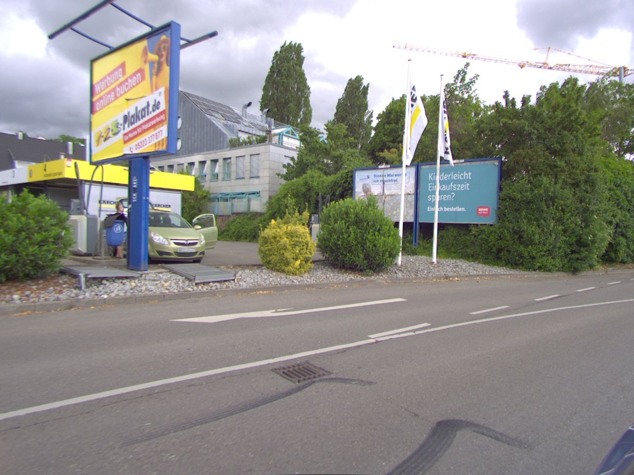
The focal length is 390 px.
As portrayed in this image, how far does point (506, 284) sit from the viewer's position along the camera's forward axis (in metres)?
11.8

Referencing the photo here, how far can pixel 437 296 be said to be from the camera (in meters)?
9.10

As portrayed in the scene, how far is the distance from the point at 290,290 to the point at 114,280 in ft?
12.0

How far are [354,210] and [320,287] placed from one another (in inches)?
124

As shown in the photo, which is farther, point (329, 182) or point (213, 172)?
point (213, 172)

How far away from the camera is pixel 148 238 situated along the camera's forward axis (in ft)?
29.9

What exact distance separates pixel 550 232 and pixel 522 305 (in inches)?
317

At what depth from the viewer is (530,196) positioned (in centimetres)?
1520

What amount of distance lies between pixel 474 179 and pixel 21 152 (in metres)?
63.0

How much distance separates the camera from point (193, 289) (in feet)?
27.0

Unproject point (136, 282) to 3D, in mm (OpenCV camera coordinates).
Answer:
(-3662, 869, 8089)

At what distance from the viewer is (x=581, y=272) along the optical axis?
15.9 m

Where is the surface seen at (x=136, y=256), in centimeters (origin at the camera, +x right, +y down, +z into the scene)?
(-414, 41, 913)

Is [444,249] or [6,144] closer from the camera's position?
[444,249]

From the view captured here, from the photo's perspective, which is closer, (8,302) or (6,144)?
(8,302)

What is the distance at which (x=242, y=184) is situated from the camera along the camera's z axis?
33.4 metres

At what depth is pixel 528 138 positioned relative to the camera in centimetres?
1588

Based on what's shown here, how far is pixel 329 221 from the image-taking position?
40.2ft

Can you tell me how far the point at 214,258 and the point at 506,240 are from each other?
37.7 feet

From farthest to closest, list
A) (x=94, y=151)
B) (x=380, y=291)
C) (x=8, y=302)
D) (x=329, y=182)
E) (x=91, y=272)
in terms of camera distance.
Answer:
1. (x=329, y=182)
2. (x=94, y=151)
3. (x=380, y=291)
4. (x=91, y=272)
5. (x=8, y=302)

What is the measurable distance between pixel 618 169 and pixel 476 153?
6.25 m

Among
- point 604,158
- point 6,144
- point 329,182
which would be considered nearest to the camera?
point 604,158

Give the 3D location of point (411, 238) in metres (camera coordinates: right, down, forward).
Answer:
(4.76, 0.03, 19.67)
